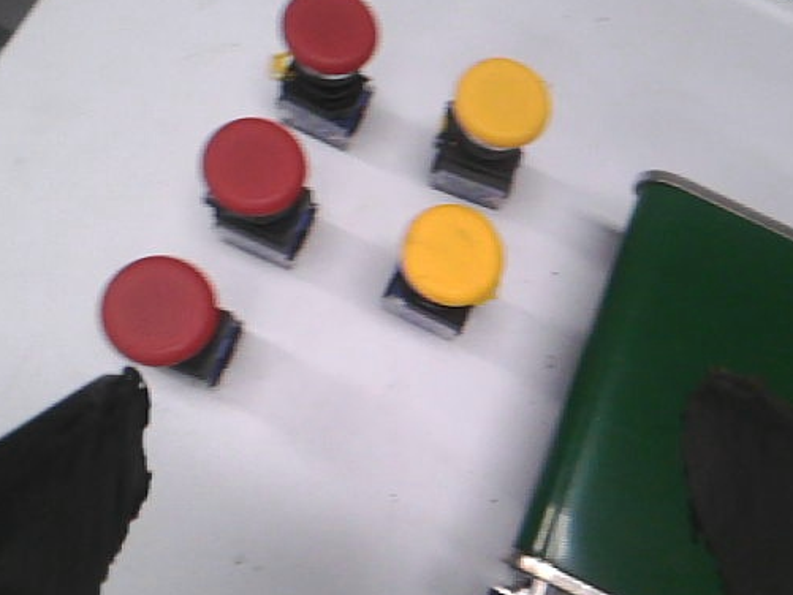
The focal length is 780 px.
If a horizontal line sweeps down the photo from its top edge, which would it touch first, the yellow button at (x=451, y=252) or the red button at (x=330, y=26)?
the red button
If the photo were rotated 90 degrees counterclockwise, would the red button at (x=330, y=26) appear above or below the yellow button at (x=451, y=252)?
below
If the red button at (x=330, y=26) stays put and the yellow button at (x=451, y=252) is nudged sideways toward it, is the yellow button at (x=451, y=252) nudged right or left?
left
